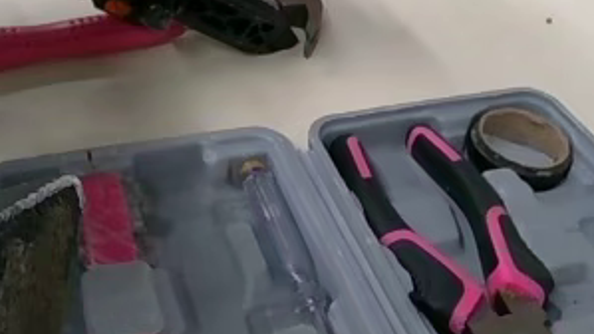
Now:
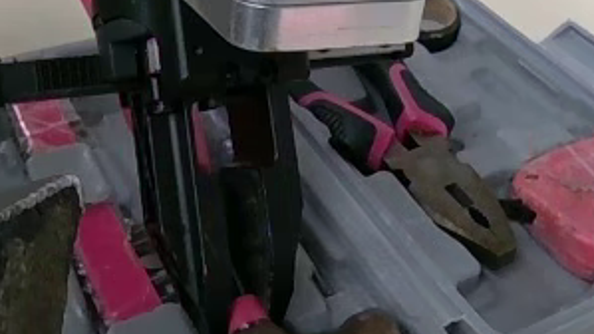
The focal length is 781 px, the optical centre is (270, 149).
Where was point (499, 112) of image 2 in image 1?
out of view
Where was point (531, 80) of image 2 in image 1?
out of view
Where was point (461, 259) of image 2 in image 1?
out of view
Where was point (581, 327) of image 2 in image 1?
out of view
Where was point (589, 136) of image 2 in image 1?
out of view
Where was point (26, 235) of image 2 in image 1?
on the gripper
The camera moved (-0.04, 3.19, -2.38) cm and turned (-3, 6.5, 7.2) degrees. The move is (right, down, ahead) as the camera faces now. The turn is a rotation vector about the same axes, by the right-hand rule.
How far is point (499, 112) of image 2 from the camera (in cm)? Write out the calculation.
Match in image 1: out of view, so can't triangulate
Depth ≈ 31.0 cm
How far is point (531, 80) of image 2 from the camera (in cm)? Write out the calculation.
Match in image 1: out of view, so can't triangulate
Depth ≈ 32.0 cm
